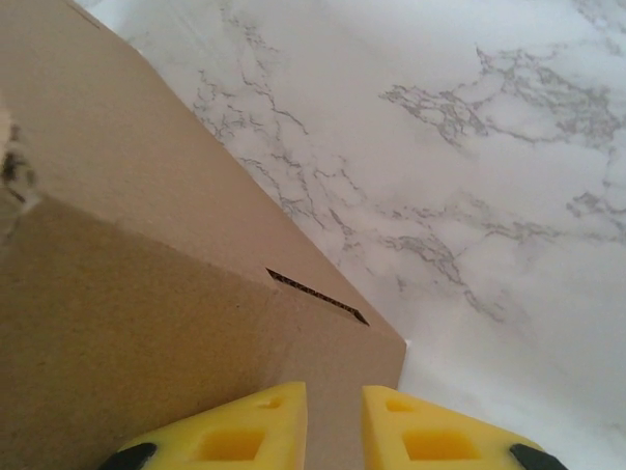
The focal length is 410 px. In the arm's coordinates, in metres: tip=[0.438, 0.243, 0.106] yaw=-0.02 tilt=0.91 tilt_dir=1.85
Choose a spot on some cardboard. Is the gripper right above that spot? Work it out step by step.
Cardboard: pixel (164, 295)
Going straight down, the gripper lands at: (410, 416)
Offset right in the picture ≈ -0.013 m
Offset up in the picture ≈ 0.014 m
Picture right, in the arm's axes = (cos(yaw), sin(yaw)) = (cos(-0.02), sin(-0.02)) = (1.000, -0.020)
Picture up, in the arm's axes = (-sin(yaw), cos(yaw)) = (0.020, 1.000)
Move = offset right × picture right + offset up × picture up = -0.013 × (1.000, -0.020) + 0.014 × (0.020, 1.000) = (-0.013, 0.014) m
Target = tip + move = (0.438, 0.243) + (-0.013, 0.014) = (0.425, 0.257) m
Length of the move = √((-0.013)² + 0.014²) = 0.019 m
Lined up (within 0.02 m)? 0.019 < 0.02, so yes
